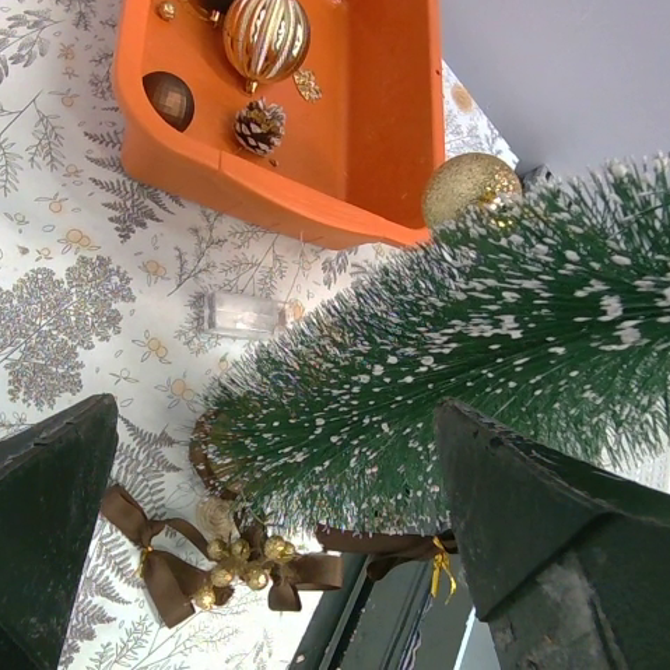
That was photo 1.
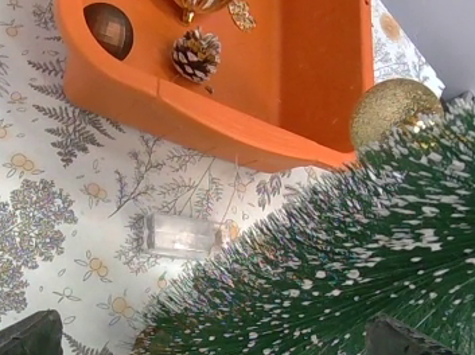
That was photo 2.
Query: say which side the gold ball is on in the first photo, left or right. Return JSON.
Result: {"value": "right"}
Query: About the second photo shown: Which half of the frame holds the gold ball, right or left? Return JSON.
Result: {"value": "right"}
